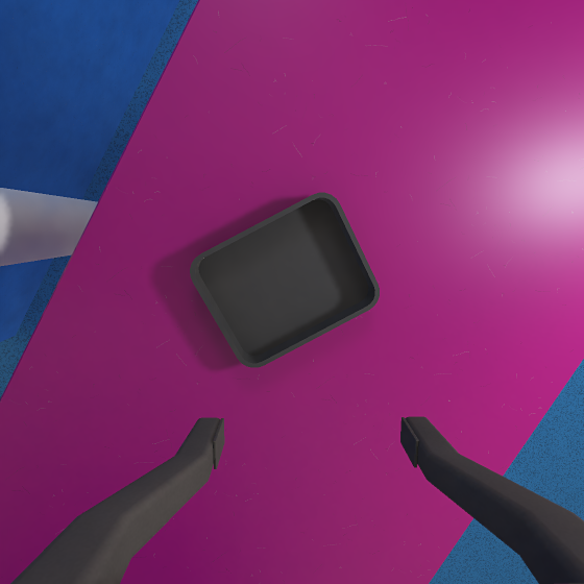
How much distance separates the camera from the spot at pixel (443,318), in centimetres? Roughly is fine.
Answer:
About 38 centimetres.
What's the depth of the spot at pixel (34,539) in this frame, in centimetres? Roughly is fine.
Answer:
That's 38 centimetres.
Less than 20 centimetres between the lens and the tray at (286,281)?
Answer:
No.
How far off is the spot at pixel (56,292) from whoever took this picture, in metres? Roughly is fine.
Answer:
I'd say 0.34 metres.
